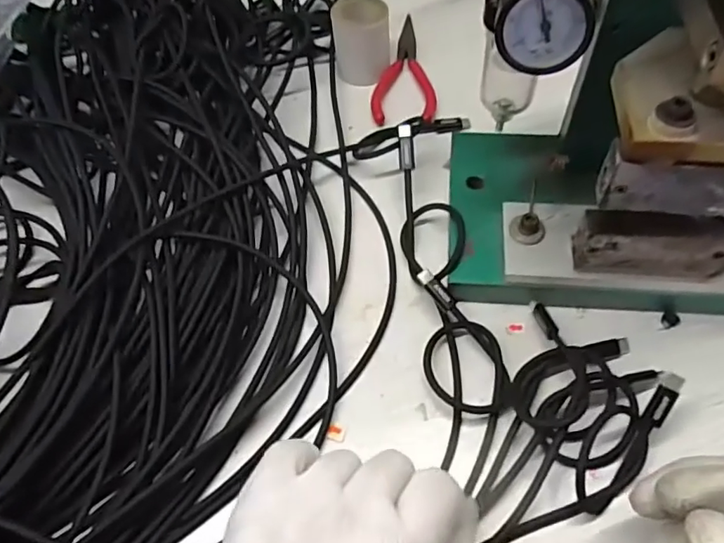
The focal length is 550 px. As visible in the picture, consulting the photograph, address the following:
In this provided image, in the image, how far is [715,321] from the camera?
29.9 cm

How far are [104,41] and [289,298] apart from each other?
0.250 metres

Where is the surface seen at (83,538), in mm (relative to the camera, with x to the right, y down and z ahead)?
(-117, 112, 238)

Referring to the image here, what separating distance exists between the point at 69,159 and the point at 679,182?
1.109ft

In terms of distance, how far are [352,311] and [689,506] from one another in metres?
0.188

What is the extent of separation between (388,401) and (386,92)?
0.235 metres

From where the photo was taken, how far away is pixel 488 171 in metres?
0.343

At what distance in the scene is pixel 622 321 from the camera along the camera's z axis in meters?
0.303

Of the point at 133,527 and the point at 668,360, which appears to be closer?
the point at 133,527

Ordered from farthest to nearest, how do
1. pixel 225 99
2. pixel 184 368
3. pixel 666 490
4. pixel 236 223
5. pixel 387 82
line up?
pixel 387 82 → pixel 225 99 → pixel 236 223 → pixel 184 368 → pixel 666 490

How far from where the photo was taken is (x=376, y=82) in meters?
0.414

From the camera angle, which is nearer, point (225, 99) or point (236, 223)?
point (236, 223)

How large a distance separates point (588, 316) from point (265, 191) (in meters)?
0.206

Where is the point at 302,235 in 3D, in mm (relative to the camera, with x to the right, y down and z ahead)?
(-36, -22, 340)

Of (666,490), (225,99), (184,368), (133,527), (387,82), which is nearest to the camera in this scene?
(666,490)

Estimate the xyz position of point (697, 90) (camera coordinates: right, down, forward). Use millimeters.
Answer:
(131, -70, 209)

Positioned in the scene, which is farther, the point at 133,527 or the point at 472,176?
the point at 472,176

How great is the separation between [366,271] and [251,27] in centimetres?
21.1

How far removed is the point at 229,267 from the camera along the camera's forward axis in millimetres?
318

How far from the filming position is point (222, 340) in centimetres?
30.2

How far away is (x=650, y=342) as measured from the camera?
29.6 cm

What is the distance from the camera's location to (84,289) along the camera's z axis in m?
0.300

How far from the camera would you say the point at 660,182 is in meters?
0.225
